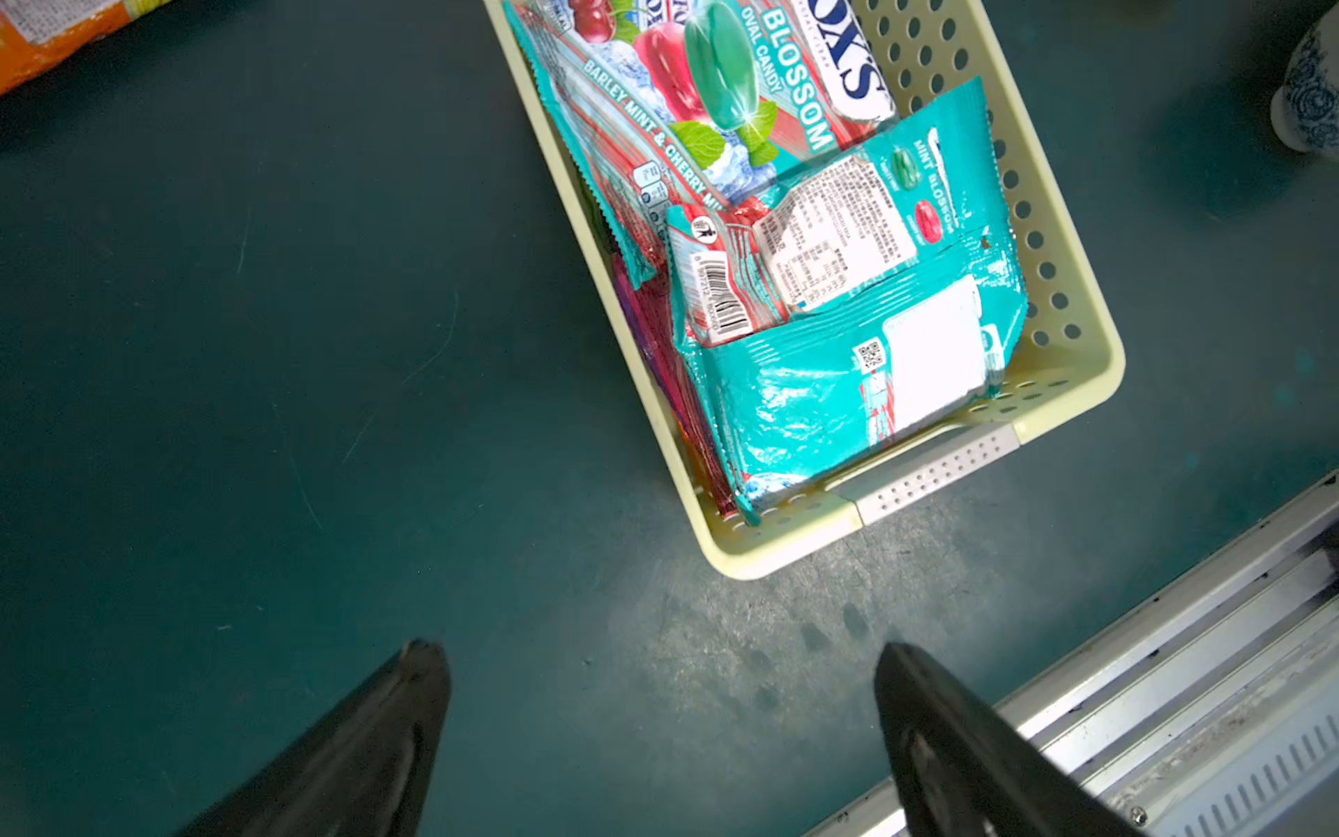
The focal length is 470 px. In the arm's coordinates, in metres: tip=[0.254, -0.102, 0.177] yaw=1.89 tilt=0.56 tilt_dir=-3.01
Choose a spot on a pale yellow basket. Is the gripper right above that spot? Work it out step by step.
Pale yellow basket: at (932, 39)
Where the gripper would land: (626, 528)
Error right in the image: about 0.147 m
Error up in the image: about 0.232 m
Image right, in the arm's axes = (cos(yaw), sin(yaw)) = (cos(1.89), sin(1.89)) = (-0.314, 0.949)
Image up, in the arm's axes = (-sin(yaw), cos(yaw)) = (-0.949, -0.314)
Move = error right * image right + error up * image up = 0.147 * (-0.314, 0.949) + 0.232 * (-0.949, -0.314) = (-0.266, 0.067) m
Target = tip + move = (0.254, -0.102) + (-0.266, 0.067) = (-0.012, -0.035) m
Distance to move = sqrt((-0.266)^2 + 0.067^2) = 0.274 m
Lined up (within 0.02 m)? 0.274 >= 0.02, so no
